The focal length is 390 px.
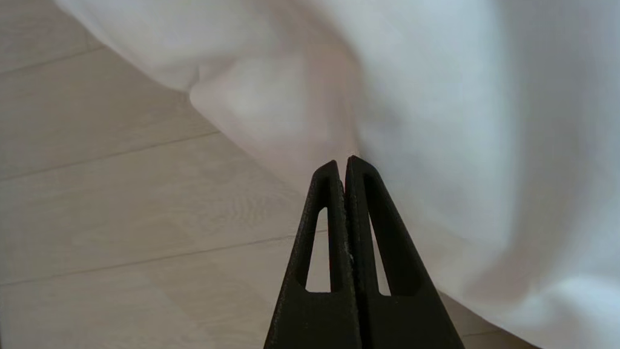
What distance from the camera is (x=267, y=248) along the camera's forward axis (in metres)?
0.642

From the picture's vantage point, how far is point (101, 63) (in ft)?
2.268

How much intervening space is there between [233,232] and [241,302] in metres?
0.120

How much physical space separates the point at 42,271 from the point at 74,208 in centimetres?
14.0

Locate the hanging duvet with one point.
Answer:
(465,119)

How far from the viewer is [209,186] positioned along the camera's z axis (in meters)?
0.658

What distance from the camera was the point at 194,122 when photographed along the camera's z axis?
67.0 cm

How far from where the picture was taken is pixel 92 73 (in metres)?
0.693

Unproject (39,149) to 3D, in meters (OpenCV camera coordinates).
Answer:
(-0.495, -0.046, 0.714)

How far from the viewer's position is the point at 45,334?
720mm

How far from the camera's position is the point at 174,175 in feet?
2.203

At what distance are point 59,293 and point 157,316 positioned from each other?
7.84 inches

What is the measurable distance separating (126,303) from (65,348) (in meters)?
0.163

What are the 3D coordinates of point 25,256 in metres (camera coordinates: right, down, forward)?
(-0.532, 0.153, 0.721)

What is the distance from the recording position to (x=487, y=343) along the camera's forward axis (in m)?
0.580
